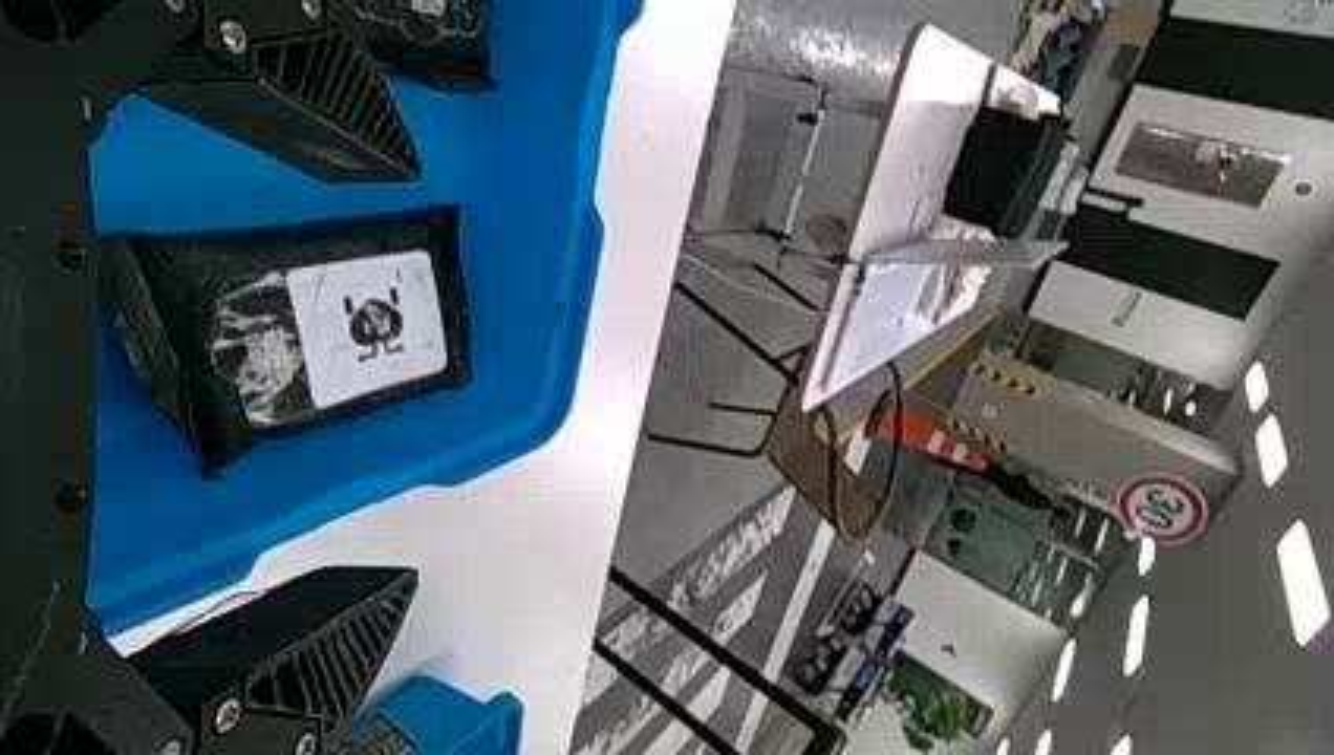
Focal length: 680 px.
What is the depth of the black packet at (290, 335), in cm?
26.3
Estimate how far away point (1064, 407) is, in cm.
744.9
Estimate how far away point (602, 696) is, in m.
3.001
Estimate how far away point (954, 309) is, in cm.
182.3
